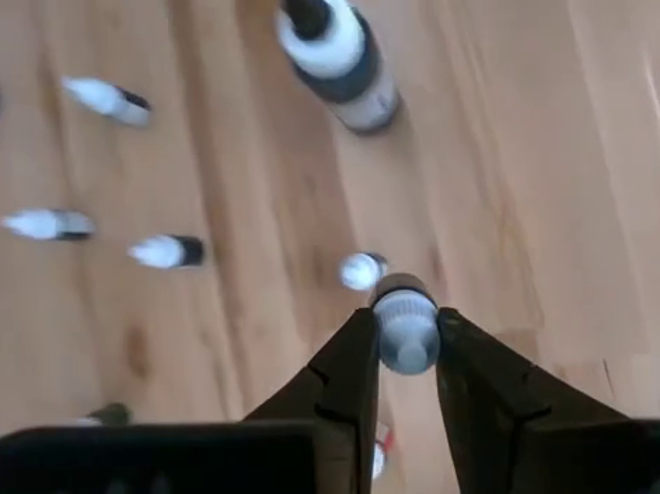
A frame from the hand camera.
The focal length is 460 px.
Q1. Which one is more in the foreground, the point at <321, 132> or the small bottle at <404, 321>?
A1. The small bottle at <404, 321>

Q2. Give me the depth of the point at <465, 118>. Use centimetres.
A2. Approximately 23.8 cm

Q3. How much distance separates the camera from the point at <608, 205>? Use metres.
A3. Approximately 0.217 m

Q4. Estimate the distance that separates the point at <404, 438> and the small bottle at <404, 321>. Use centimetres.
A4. Approximately 17.1 cm

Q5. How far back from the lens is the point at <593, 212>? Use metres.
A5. Approximately 0.219 m

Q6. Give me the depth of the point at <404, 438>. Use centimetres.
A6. Approximately 24.2 cm

